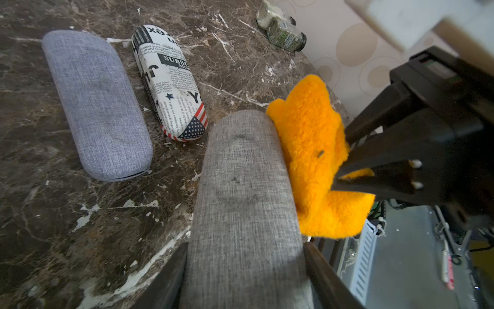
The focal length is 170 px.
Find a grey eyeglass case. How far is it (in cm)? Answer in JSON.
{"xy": [241, 187], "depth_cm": 10.2}
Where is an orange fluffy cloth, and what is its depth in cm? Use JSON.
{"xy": [313, 149], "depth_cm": 11.0}
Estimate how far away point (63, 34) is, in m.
0.174
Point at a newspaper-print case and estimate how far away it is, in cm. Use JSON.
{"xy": [171, 83], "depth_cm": 21.1}
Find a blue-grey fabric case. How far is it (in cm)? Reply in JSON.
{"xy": [95, 104], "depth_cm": 16.0}
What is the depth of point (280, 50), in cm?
46.2
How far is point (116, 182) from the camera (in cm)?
17.8
